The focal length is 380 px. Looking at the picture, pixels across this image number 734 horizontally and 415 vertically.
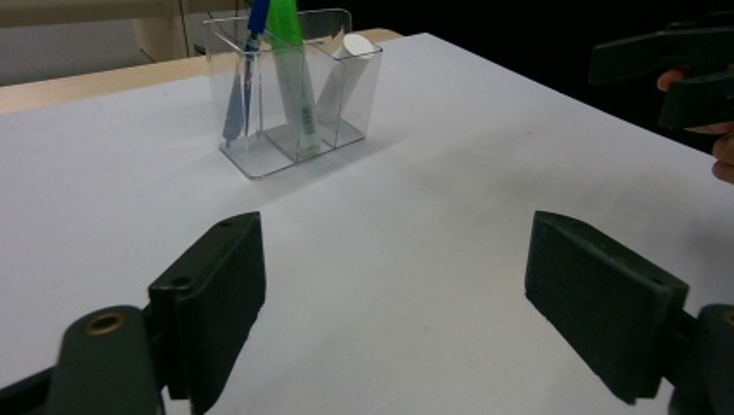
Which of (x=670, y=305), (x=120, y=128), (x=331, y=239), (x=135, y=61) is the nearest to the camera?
(x=670, y=305)

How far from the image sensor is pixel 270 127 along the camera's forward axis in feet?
0.90

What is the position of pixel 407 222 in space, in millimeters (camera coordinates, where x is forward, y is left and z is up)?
(289, -31, -11)

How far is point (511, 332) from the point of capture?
229mm

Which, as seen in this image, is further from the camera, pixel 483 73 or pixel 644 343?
pixel 483 73

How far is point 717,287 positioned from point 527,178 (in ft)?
0.54

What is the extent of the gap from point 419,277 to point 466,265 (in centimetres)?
3.8

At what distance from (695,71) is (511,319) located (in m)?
0.20

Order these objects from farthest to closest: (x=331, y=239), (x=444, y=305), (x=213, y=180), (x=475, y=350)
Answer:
(x=213, y=180), (x=331, y=239), (x=444, y=305), (x=475, y=350)

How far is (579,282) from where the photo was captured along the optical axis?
0.258ft

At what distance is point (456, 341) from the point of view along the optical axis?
8.62 inches

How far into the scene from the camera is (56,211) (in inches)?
9.60

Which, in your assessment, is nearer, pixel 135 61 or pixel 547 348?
pixel 547 348

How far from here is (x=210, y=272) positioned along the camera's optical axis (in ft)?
0.23

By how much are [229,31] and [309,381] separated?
0.24 meters

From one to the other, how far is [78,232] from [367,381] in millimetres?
200

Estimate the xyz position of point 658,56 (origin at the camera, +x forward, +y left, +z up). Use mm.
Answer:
(244, -191, 100)

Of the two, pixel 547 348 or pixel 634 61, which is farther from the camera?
pixel 634 61

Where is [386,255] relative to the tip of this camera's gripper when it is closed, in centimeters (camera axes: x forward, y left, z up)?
(14.7, -0.4, -2.5)

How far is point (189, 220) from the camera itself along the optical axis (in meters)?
0.26

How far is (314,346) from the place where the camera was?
0.667 ft

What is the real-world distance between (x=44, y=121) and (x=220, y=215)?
0.621 feet

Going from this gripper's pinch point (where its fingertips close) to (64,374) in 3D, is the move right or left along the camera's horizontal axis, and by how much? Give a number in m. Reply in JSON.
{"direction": "left", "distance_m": 0.051}

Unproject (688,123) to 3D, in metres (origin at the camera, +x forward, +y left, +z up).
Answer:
(0.181, -0.156, 0.041)

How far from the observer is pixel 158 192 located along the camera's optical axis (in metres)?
0.27

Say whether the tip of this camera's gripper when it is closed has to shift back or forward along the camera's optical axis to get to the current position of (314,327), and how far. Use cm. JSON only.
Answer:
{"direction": "forward", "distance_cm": 9.8}

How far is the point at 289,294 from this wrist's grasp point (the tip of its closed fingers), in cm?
13.2
